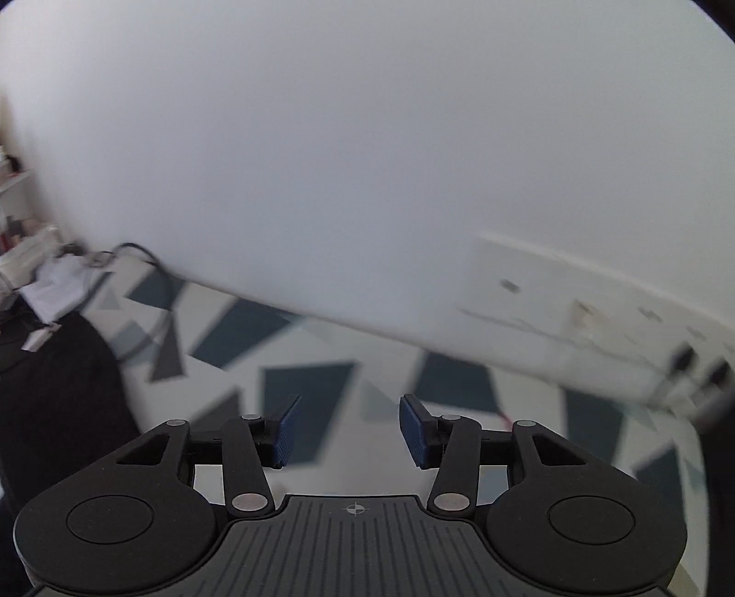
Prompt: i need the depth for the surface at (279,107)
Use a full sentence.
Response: The camera is separated from the surface at (279,107) by 28.8 centimetres.

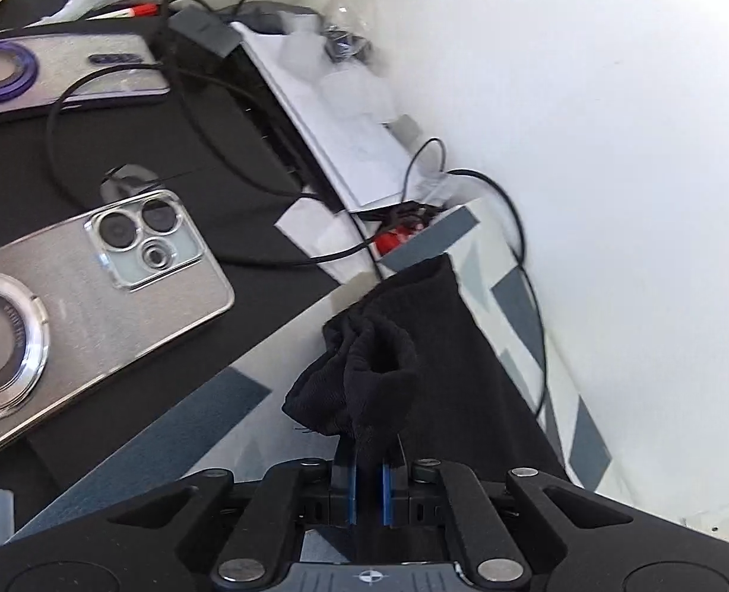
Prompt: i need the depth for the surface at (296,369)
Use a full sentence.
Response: The camera is separated from the surface at (296,369) by 23.5 centimetres.

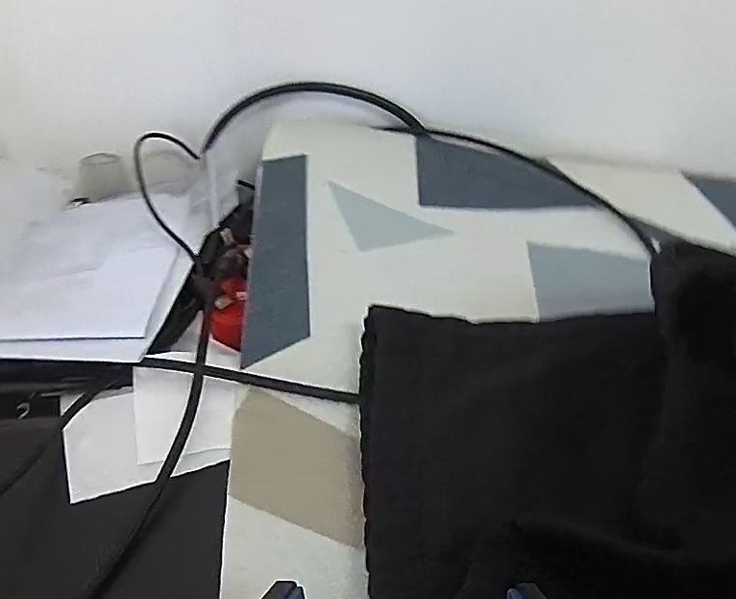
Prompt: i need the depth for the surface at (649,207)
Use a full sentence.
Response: The camera is separated from the surface at (649,207) by 40.2 centimetres.

